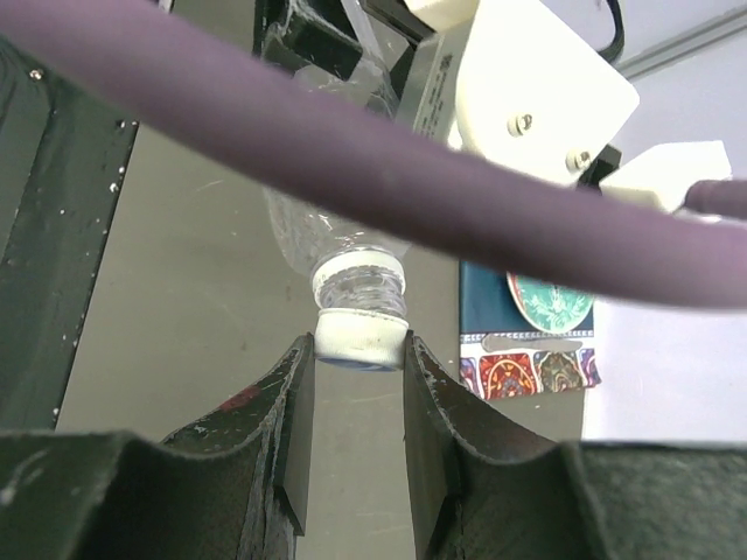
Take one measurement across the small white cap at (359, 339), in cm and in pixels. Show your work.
Actual size ≈ 1.8 cm
Opposite edges: (356, 368), (364, 310)
Size in pixels = sqrt((364 - 356)^2 + (368 - 310)^2) = 59 px
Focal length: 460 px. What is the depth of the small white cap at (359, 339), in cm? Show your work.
Distance = focal length * actual size / size in pixels = 460 * 1.8 / 59 = 14.0 cm
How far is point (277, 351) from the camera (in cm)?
45.6
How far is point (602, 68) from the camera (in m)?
0.099
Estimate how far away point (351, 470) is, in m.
0.494
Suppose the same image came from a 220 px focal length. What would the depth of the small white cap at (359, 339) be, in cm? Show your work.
Distance = focal length * actual size / size in pixels = 220 * 1.8 / 59 = 6.7 cm
